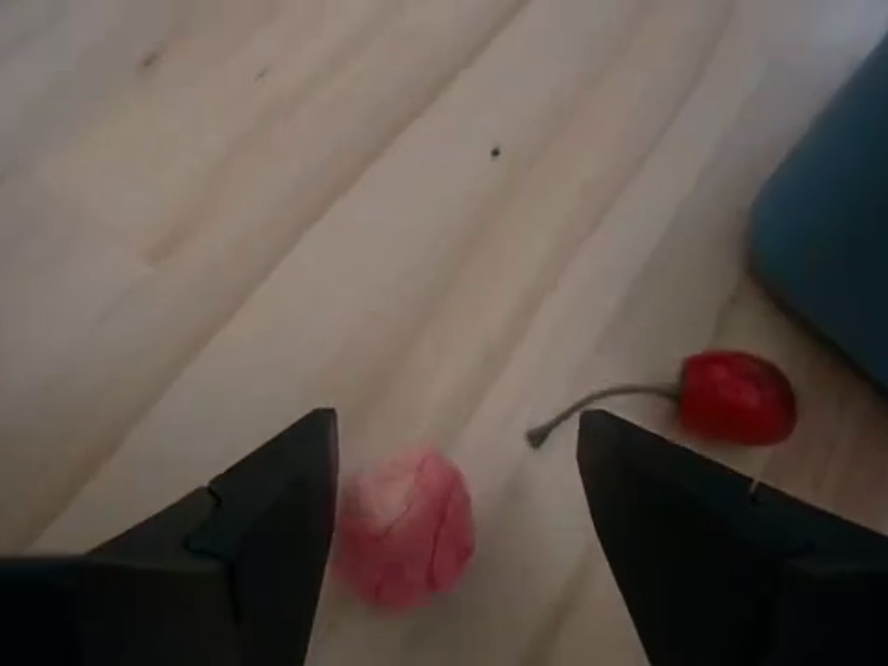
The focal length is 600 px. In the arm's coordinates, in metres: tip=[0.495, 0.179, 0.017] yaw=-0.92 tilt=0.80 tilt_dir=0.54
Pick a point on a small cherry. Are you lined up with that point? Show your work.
Small cherry: at (731, 394)
Spot straight below the gripper: (452, 454)
Gap right in the picture ≈ 0.060 m
Gap up in the picture ≈ 0.014 m
Picture right, in the arm's axes = (cos(yaw), sin(yaw)) = (cos(-0.92), sin(-0.92)) = (0.606, -0.796)
Picture up, in the arm's axes = (-sin(yaw), cos(yaw)) = (0.796, 0.606)
Move = gap right × picture right + gap up × picture up = 0.060 × (0.606, -0.796) + 0.014 × (0.796, 0.606) = (0.048, -0.039) m
Goal = tip + move = (0.495, 0.179) + (0.048, -0.039) = (0.543, 0.140) m
Distance to move = √(0.048² + (-0.039)²) = 0.062 m
Lined up (within 0.02 m)? 0.062 ≥ 0.02, so no
